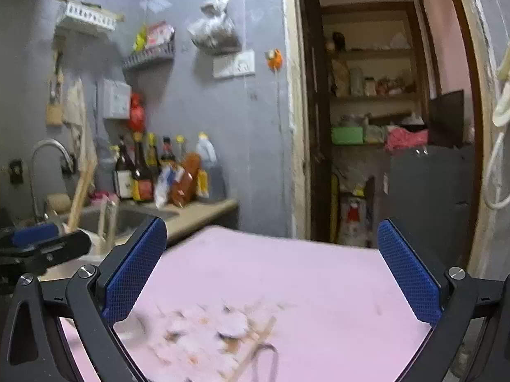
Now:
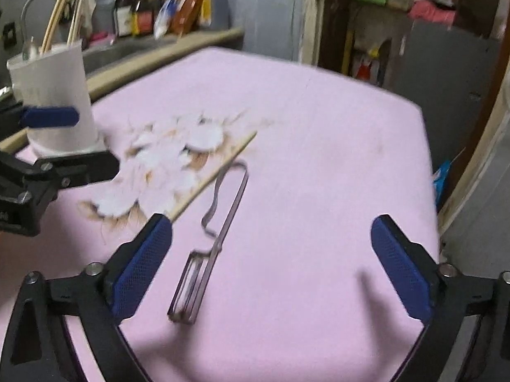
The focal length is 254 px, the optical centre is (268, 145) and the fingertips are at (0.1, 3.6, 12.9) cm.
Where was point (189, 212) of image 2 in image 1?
out of view
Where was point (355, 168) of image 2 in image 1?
[362, 331]
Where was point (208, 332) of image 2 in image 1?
out of view
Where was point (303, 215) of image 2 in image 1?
[327, 375]
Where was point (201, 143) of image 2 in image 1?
[231, 331]
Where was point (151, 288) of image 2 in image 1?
out of view
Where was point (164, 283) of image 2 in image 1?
out of view
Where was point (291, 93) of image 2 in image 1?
[295, 273]
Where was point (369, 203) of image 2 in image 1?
[378, 356]
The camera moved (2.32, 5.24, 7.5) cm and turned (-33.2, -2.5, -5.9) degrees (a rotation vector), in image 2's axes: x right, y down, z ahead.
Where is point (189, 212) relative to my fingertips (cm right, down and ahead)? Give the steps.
In image 1: out of view, so can't triangulate
Estimated depth ~ 19.0 cm
Right of the camera ~ -6.3 cm
Down from the camera ~ 5.4 cm
From the fingertips = (right, down, depth) - fingertips = (-6.3, 5.4, 19.0) - (0.1, 3.6, 12.9) = (-6.4, 1.8, 6.1) cm
Is that point where the fingertips would close? no
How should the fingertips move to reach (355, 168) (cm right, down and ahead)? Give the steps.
In image 1: (362, 331)
Lens distortion: too large to triangulate
Estimated depth ~ 23.8 cm
Right of the camera ~ 8.5 cm
Down from the camera ~ 2.3 cm
From the fingertips = (right, down, depth) - fingertips = (8.5, 2.3, 23.8) - (0.1, 3.6, 12.9) = (8.4, -1.3, 10.9) cm
Is that point where the fingertips would close? no
